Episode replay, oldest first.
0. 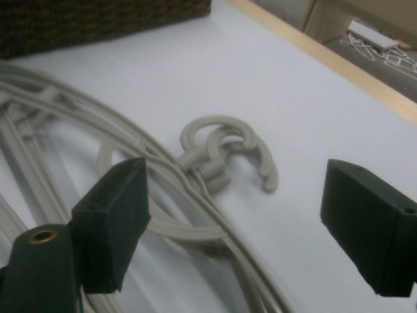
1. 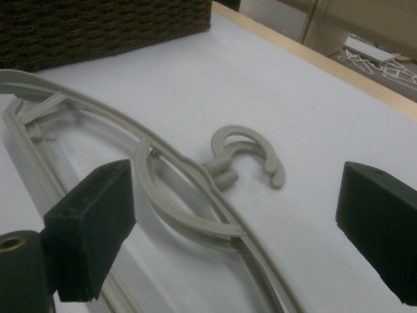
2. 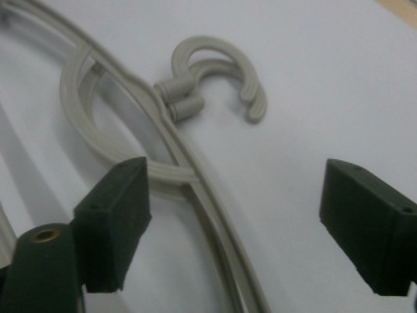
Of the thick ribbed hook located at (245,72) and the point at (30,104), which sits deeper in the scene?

thick ribbed hook located at (245,72)

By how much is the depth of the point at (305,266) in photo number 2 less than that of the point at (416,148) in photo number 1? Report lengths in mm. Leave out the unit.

165

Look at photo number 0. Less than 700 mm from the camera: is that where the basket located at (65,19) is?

yes

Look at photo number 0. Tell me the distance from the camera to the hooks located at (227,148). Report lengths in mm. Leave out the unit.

271

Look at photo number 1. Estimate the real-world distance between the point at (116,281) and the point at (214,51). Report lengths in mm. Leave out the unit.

356

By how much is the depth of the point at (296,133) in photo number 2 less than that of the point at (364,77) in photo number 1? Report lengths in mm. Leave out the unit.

274

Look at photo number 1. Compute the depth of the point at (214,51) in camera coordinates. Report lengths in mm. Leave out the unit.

434

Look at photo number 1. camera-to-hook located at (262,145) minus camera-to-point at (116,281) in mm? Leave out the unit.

92

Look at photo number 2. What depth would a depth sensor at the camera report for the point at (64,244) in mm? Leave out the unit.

61

